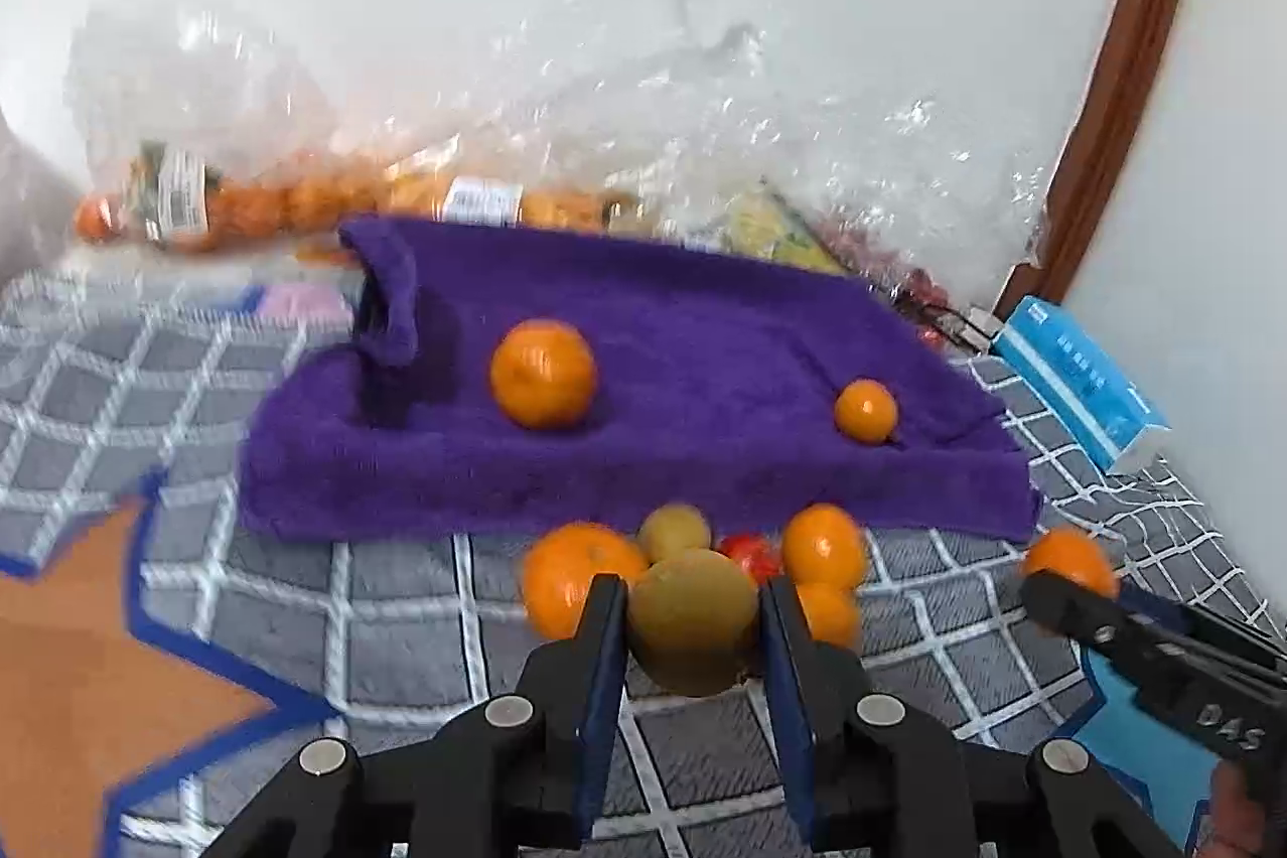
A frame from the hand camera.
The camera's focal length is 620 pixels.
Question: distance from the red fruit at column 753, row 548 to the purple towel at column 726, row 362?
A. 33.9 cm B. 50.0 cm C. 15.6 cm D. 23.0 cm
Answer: C. 15.6 cm

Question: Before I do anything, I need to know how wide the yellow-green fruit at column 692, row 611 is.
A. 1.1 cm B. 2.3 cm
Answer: B. 2.3 cm

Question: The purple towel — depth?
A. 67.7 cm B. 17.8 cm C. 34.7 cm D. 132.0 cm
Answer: C. 34.7 cm

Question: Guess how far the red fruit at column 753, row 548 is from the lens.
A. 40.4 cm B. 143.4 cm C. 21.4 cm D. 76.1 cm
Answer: C. 21.4 cm

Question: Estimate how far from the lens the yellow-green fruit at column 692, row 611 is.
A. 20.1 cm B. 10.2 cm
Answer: B. 10.2 cm

